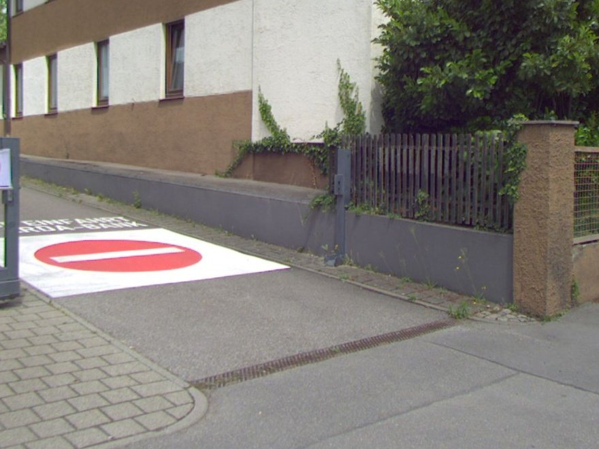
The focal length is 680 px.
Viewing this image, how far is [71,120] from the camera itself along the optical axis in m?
16.2

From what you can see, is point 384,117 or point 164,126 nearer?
point 384,117

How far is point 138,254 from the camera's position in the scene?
8124 mm

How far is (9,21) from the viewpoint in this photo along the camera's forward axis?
62.6ft

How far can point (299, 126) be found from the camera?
10.1 m

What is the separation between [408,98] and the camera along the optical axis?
853 centimetres

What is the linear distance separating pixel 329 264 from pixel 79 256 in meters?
2.91

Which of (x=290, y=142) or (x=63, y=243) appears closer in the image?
(x=63, y=243)

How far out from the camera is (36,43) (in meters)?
17.7

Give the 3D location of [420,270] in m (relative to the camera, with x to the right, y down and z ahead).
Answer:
(1.32, 0.48, 7.52)

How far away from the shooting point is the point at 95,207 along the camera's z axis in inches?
464

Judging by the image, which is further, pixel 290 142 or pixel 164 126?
pixel 164 126

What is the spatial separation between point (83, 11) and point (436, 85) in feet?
35.7

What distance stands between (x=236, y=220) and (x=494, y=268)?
4.31 metres

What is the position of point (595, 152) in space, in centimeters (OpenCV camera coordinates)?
(345, -82, 795)

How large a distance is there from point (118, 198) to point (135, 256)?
195 inches

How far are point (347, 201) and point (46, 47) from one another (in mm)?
12272

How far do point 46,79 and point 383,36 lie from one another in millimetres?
12095

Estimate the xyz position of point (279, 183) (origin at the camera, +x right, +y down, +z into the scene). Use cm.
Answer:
(-31, -60, 1017)

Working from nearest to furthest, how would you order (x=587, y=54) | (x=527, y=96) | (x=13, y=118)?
(x=587, y=54), (x=527, y=96), (x=13, y=118)

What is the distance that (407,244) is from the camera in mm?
7635

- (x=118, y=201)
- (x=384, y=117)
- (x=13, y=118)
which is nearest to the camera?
(x=384, y=117)

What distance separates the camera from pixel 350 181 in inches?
326
